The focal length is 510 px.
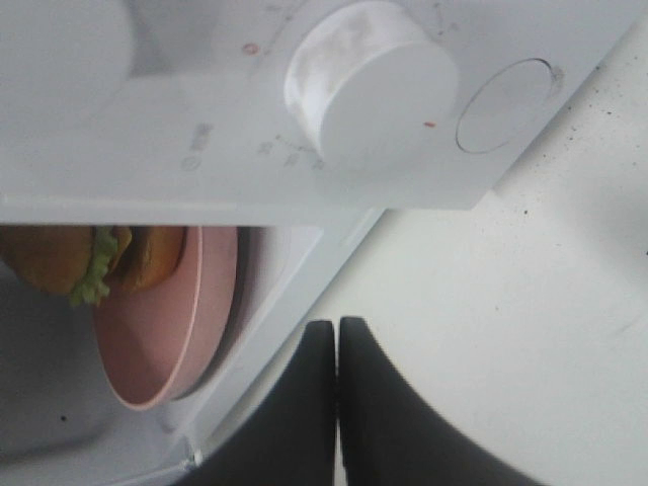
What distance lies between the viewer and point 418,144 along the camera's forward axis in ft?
0.383

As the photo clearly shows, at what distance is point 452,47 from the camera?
11.8cm

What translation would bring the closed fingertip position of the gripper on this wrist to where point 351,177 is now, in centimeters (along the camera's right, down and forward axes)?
(0.7, -4.4, 1.7)

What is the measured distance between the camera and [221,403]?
0.319 m

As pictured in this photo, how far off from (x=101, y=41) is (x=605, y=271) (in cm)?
16.3

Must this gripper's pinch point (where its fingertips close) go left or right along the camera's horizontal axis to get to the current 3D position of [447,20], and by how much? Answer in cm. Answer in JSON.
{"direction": "right", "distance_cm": 2.7}

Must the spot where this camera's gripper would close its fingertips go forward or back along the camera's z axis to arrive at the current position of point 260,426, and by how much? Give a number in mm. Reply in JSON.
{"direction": "back", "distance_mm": 48}

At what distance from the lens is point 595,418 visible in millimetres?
168

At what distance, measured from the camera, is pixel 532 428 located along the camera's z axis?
184 millimetres

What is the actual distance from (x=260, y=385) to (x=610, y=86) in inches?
9.83

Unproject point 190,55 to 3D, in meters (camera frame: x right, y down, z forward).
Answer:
(-0.024, -0.031, 0.093)

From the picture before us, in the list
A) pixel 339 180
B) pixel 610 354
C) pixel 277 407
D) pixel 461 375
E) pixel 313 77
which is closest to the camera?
pixel 277 407

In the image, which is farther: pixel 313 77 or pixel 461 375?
pixel 461 375

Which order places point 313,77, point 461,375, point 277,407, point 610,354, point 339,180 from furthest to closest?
point 461,375 > point 610,354 > point 339,180 > point 313,77 > point 277,407

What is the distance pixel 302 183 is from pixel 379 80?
4.1 cm

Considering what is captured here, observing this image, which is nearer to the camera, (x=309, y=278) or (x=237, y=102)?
(x=237, y=102)

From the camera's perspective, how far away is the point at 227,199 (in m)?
0.125

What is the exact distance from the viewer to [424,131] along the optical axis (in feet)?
0.374

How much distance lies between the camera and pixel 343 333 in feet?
0.354

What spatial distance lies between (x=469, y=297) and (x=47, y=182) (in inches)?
6.32

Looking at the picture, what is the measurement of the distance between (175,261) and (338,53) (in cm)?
26.1

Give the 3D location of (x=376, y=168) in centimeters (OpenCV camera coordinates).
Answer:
(1.2, -1.3, 11.7)

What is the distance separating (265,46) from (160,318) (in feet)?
0.951

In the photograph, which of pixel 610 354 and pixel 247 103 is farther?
pixel 610 354

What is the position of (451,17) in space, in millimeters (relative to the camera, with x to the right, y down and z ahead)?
(28, -45, 111)

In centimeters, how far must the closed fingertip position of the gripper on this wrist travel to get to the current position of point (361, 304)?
13.5

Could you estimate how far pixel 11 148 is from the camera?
92 millimetres
